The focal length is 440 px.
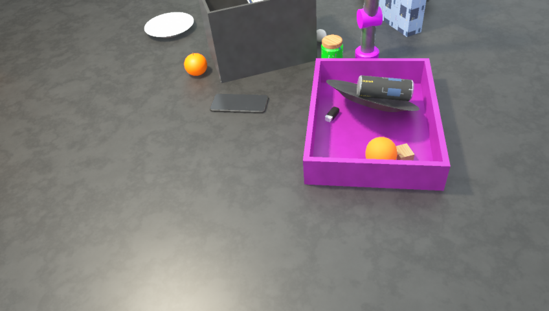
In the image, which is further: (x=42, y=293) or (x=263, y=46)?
(x=263, y=46)

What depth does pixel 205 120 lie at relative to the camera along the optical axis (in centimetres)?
119.2

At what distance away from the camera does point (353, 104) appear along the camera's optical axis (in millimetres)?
1183

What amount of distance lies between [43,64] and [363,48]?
1.045m

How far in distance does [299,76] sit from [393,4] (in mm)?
408

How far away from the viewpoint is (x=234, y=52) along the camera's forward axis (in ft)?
4.122

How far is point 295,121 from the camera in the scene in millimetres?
1159

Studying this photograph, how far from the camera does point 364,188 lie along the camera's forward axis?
0.975 metres

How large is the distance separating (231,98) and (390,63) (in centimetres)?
44.4

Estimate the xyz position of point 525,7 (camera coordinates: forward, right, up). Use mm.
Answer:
(1477, 834, 492)

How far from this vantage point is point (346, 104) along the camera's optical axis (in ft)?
3.890

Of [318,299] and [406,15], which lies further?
[406,15]

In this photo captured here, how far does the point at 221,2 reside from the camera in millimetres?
1349

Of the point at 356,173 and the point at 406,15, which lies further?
the point at 406,15

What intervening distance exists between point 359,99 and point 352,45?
44.2 cm

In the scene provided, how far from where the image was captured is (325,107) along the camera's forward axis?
1184 millimetres

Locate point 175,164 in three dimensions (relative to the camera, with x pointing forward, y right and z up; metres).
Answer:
(1.082, -0.242, -0.021)

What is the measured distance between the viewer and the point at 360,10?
1217 millimetres

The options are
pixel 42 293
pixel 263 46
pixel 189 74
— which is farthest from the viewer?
pixel 189 74

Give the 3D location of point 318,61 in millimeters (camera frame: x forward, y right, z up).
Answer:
(1214, 119, 256)

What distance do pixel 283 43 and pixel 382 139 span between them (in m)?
0.474

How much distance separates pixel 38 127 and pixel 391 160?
3.130 ft

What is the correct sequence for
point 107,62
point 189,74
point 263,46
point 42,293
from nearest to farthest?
point 42,293 → point 263,46 → point 189,74 → point 107,62
